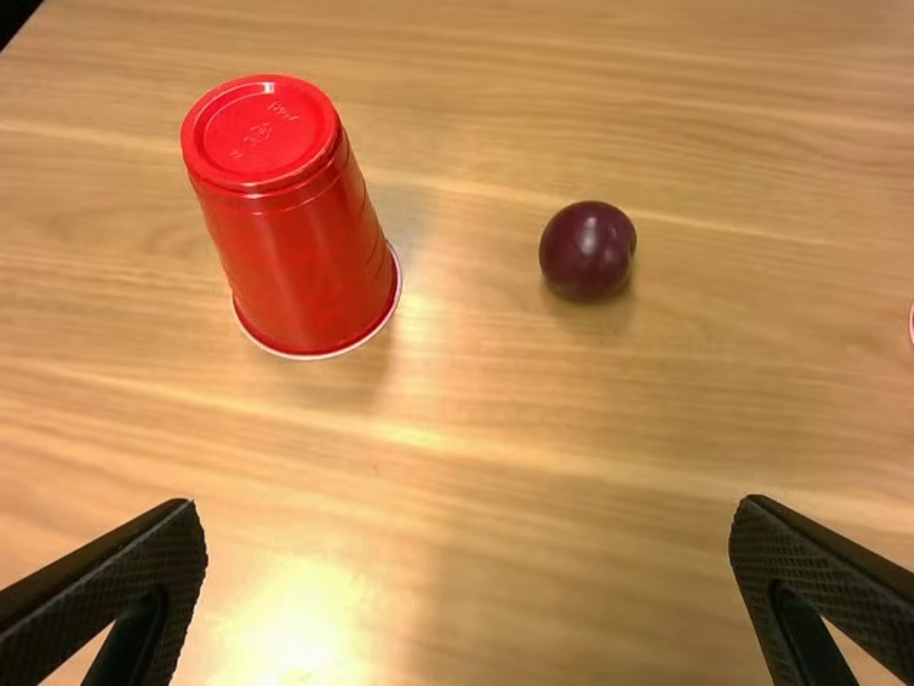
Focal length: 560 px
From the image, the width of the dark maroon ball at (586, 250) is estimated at 4.9 centimeters.
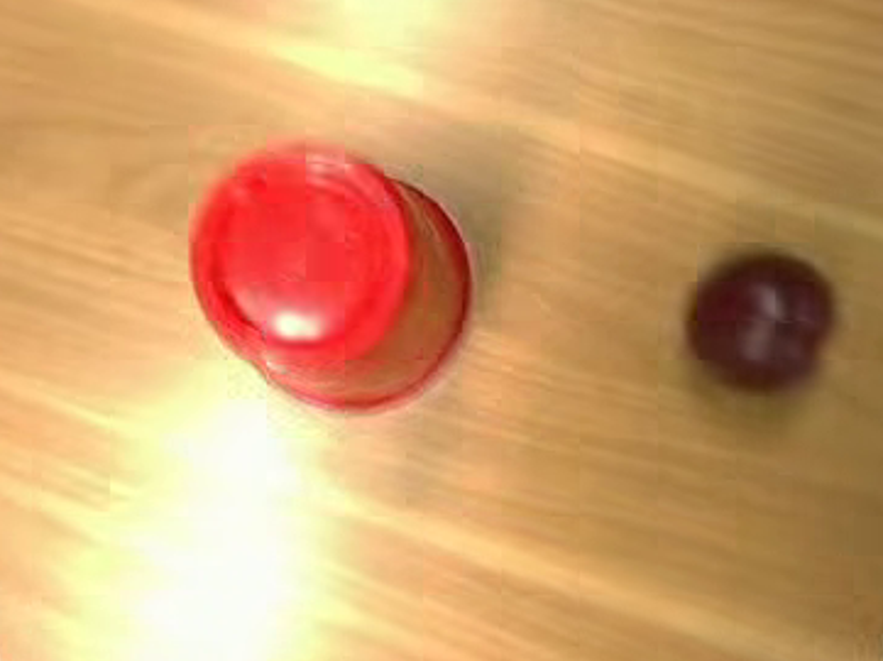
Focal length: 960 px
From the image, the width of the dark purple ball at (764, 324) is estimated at 4.6 centimeters.
